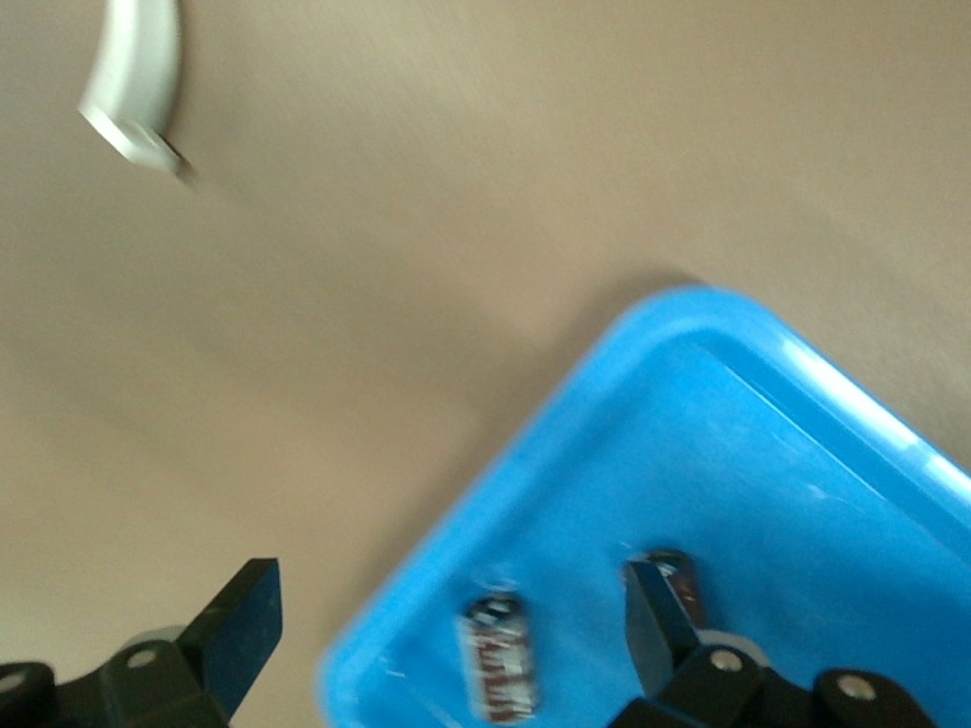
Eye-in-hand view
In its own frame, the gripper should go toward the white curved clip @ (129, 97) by 14.4 centimeters to the left and 17.1 centimeters up.
